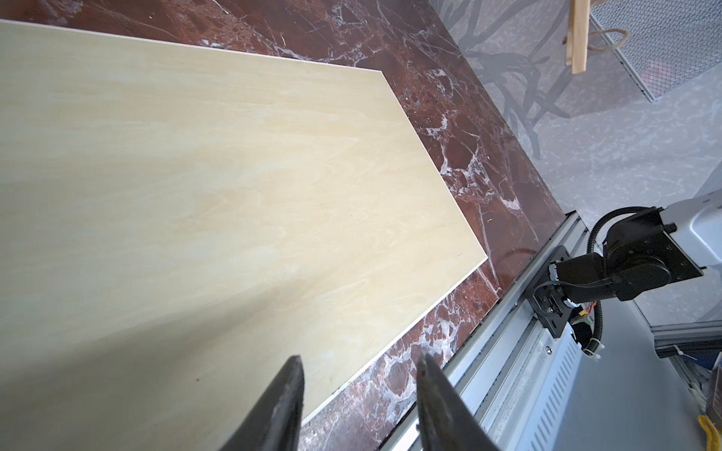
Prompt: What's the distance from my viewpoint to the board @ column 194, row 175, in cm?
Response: Depth: 18.5 cm.

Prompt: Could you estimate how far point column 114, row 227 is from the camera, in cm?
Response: I'd say 14.9 cm.

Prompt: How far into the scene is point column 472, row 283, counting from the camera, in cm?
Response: It's 31.4 cm away.

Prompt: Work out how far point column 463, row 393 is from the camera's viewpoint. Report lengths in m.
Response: Point column 463, row 393 sits about 0.235 m away.

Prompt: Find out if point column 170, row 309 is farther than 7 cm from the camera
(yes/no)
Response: Yes.

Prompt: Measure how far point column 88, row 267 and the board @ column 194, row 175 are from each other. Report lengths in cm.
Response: I get 7.8 cm.

